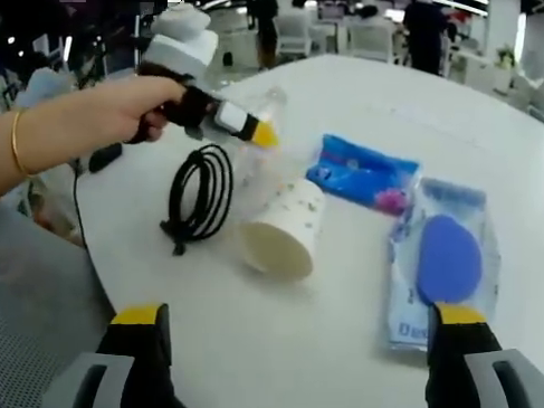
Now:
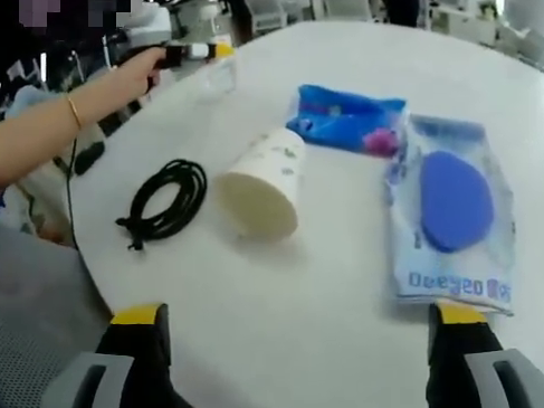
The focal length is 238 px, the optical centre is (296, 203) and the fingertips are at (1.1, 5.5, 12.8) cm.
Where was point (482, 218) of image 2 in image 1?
[470, 279]
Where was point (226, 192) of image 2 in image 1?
[251, 235]
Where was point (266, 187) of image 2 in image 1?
[289, 238]
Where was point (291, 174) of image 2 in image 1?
[312, 228]
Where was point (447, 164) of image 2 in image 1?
[446, 229]
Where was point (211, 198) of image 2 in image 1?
[236, 235]
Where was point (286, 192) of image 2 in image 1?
[306, 245]
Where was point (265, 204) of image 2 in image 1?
[285, 249]
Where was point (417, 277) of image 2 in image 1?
[406, 328]
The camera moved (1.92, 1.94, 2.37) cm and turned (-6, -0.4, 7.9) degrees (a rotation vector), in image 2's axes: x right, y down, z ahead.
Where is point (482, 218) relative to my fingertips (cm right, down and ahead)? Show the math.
Match in image 1: (470, 279)
Lens distortion: too large to triangulate
Depth by eye ≈ 15.4 cm
Right of the camera ≈ 15.6 cm
Down from the camera ≈ 1.3 cm
Offset = (right, down, depth) - fingertips = (15.6, 1.3, 15.4) - (1.1, 5.5, 12.8) = (14.5, -4.2, 2.6) cm
Between the fingers? no
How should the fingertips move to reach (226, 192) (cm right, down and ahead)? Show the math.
Match in image 1: (251, 235)
Lens distortion: too large to triangulate
Depth by eye ≈ 16.2 cm
Right of the camera = (x - centre x) · depth / focal length = (226 - 296) · 16.2 / 238 = -4.8 cm
Down from the camera = (y - centre y) · depth / focal length = (192 - 203) · 16.2 / 238 = -0.7 cm
Offset = (right, down, depth) - fingertips = (-4.8, -0.7, 16.2) - (1.1, 5.5, 12.8) = (-5.9, -6.2, 3.4) cm
Between the fingers? no
